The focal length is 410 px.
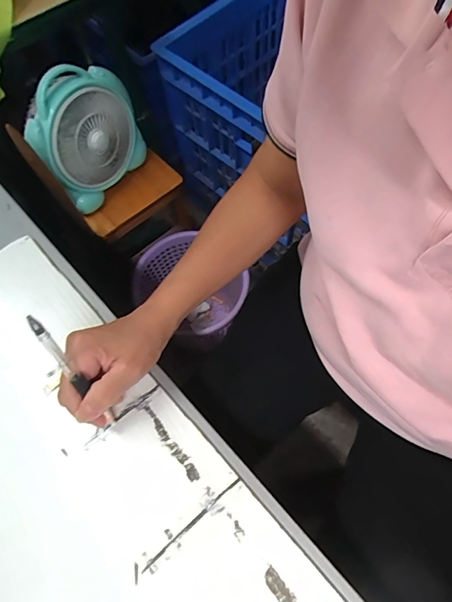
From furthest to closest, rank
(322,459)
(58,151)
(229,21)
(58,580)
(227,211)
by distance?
(322,459) → (229,21) → (58,151) → (227,211) → (58,580)

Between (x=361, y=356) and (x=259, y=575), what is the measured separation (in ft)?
0.652

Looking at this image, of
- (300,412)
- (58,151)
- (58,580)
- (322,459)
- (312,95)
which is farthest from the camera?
(322,459)

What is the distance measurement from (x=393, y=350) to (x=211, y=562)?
227 millimetres

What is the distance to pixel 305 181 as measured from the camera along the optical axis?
311mm

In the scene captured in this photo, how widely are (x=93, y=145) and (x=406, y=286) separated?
0.689 meters

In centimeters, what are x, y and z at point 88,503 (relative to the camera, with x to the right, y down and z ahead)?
(-12.2, 17.9, 36.4)

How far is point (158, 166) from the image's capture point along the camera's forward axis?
928 millimetres

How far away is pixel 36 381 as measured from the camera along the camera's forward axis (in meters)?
0.408

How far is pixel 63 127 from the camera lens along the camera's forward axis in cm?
73.5

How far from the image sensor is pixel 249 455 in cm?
53.3

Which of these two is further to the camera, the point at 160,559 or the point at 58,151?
the point at 58,151

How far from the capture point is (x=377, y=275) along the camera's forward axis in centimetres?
29.9

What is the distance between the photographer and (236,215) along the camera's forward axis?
41.9cm

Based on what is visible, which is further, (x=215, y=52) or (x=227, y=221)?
(x=215, y=52)

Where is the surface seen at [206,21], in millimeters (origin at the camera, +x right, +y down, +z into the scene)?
(-41, -599, 882)

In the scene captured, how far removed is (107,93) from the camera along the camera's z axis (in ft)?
2.539

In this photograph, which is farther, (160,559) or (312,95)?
(160,559)

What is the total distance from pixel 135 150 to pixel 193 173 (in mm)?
258

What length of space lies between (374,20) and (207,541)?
0.381m

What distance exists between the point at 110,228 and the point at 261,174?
1.694 ft

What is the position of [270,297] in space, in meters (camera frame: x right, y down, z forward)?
(0.063, -0.005, 0.578)

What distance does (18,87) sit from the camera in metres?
0.742
